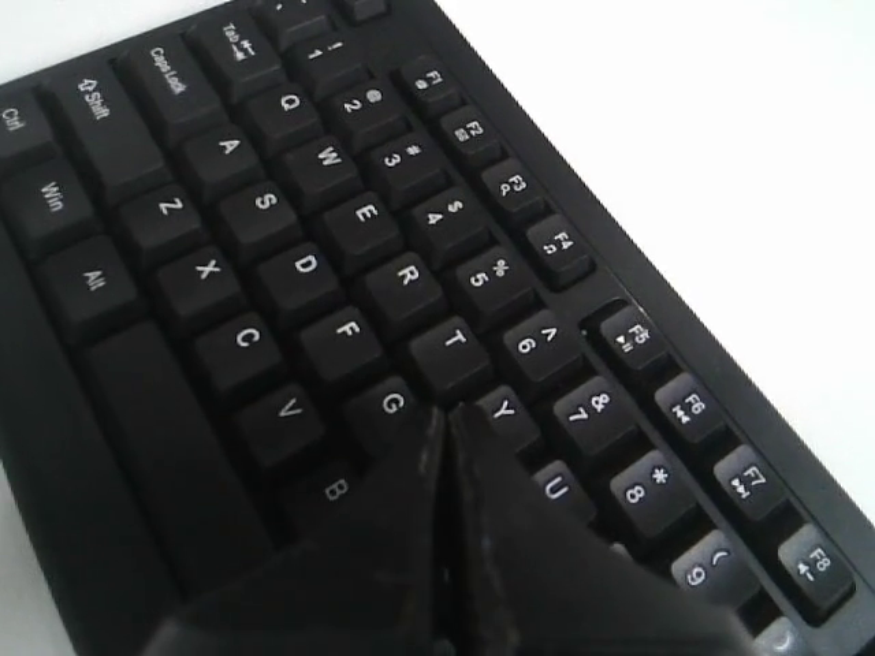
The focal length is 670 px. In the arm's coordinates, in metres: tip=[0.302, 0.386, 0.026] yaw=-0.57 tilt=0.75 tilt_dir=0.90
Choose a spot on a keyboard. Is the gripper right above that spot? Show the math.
Keyboard: pixel (290, 228)
Spot straight below the gripper: (434, 500)
Error right in the image ≈ -0.035 m
Error up in the image ≈ 0.060 m
Image right, in the arm's axes = (cos(yaw), sin(yaw)) = (cos(-0.57), sin(-0.57)) = (0.842, -0.540)
Image up, in the arm's axes = (-sin(yaw), cos(yaw)) = (0.540, 0.842)
Move = error right · image right + error up · image up = -0.035 · (0.842, -0.540) + 0.060 · (0.540, 0.842) = (0.003, 0.069) m
Target = tip + move = (0.302, 0.386) + (0.003, 0.069) = (0.305, 0.455) m
Length of the move = √(0.003² + 0.069²) = 0.069 m
Lined up (within 0.02 m)? 0.069 ≥ 0.02, so no
